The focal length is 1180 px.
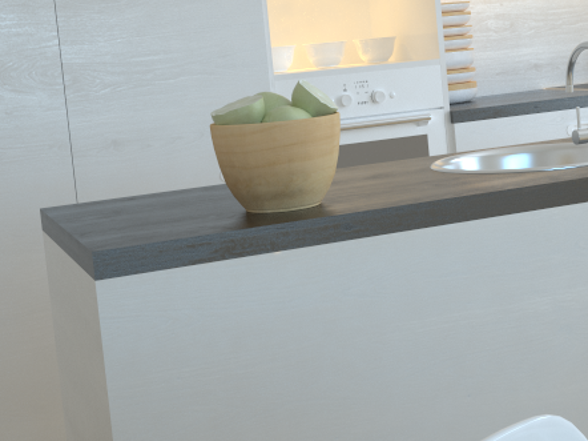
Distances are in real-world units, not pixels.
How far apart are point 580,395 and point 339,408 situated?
0.42 m

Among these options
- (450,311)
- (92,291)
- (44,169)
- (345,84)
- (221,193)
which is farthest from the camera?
(345,84)

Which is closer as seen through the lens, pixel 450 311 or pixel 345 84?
pixel 450 311

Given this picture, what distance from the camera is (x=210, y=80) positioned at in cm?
349

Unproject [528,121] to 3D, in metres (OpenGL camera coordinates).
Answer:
(0.78, 0.33, -3.84)

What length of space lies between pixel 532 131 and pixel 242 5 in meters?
1.07

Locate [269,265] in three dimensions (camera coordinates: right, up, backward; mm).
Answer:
(-34, -64, -1710)

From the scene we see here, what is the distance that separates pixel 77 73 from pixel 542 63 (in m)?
1.94

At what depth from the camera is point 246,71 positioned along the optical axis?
3.53 meters

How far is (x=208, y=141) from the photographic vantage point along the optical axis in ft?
11.5

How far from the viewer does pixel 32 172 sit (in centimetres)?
336

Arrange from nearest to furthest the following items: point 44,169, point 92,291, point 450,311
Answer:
point 92,291, point 450,311, point 44,169

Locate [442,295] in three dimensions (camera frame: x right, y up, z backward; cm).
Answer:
(23, -11, -180)

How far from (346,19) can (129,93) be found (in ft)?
3.58

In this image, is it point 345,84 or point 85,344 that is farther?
point 345,84

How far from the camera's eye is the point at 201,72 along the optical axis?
3483 mm

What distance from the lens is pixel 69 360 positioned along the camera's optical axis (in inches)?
80.4

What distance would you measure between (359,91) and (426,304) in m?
1.94

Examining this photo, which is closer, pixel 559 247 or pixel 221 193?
pixel 559 247

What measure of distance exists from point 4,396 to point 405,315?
1.92 meters

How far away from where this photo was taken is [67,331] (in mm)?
2025

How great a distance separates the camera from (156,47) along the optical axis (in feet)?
11.3

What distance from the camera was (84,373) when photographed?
73.8 inches
